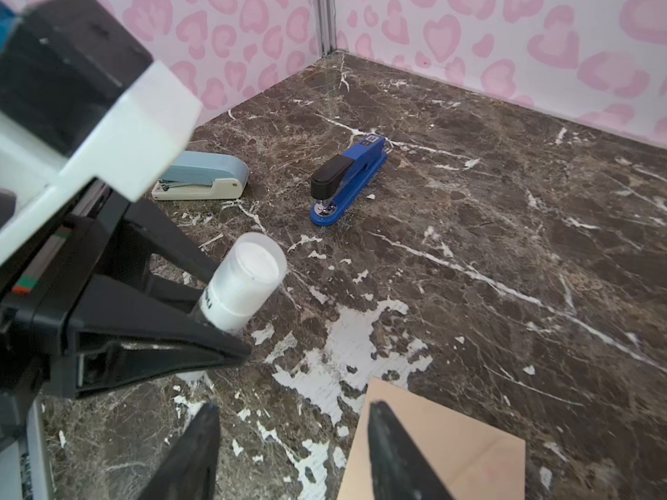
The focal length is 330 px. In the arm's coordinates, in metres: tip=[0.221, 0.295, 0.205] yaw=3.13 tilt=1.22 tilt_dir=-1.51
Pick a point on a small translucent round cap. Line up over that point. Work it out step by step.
Small translucent round cap: pixel (252, 269)
Where the gripper would land: (338, 477)
Gap right in the image: about -0.016 m
Gap up in the image: about 0.047 m
Image right, in the arm's axes = (cos(yaw), sin(yaw)) = (cos(3.13), sin(3.13)) = (-1.000, 0.012)
Image up, in the arm's axes = (-sin(yaw), cos(yaw)) = (-0.012, -1.000)
Move = gap right * image right + gap up * image up = -0.016 * (-1.000, 0.012) + 0.047 * (-0.012, -1.000) = (0.015, -0.047) m
New position = tip + move = (0.221, 0.295) + (0.015, -0.047) = (0.236, 0.248) m
Length of the move = sqrt(0.015^2 + (-0.047)^2) = 0.049 m
Already lined up (within 0.02 m)? 0.049 >= 0.02, so no
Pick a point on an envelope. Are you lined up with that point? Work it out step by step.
Envelope: pixel (474, 456)
Where the gripper would land: (338, 477)
Gap right in the image: about 0.098 m
Gap up in the image: about 0.008 m
Image right, in the arm's axes = (cos(yaw), sin(yaw)) = (cos(3.13), sin(3.13)) = (-1.000, 0.012)
Image up, in the arm's axes = (-sin(yaw), cos(yaw)) = (-0.012, -1.000)
Move = gap right * image right + gap up * image up = 0.098 * (-1.000, 0.012) + 0.008 * (-0.012, -1.000) = (-0.098, -0.007) m
New position = tip + move = (0.221, 0.295) + (-0.098, -0.007) = (0.123, 0.288) m
Length of the move = sqrt((-0.098)^2 + (-0.007)^2) = 0.098 m
Lined up (within 0.02 m)? 0.098 >= 0.02, so no
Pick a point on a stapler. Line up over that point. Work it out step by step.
Stapler: pixel (350, 169)
Where the gripper would land: (338, 477)
Gap right in the image: about 0.046 m
Gap up in the image: about 0.281 m
Image right, in the arm's axes = (cos(yaw), sin(yaw)) = (cos(3.13), sin(3.13)) = (-1.000, 0.012)
Image up, in the arm's axes = (-sin(yaw), cos(yaw)) = (-0.012, -1.000)
Move = gap right * image right + gap up * image up = 0.046 * (-1.000, 0.012) + 0.281 * (-0.012, -1.000) = (-0.049, -0.280) m
New position = tip + move = (0.221, 0.295) + (-0.049, -0.280) = (0.172, 0.015) m
Length of the move = sqrt((-0.049)^2 + (-0.280)^2) = 0.284 m
Already lined up (within 0.02 m)? 0.284 >= 0.02, so no
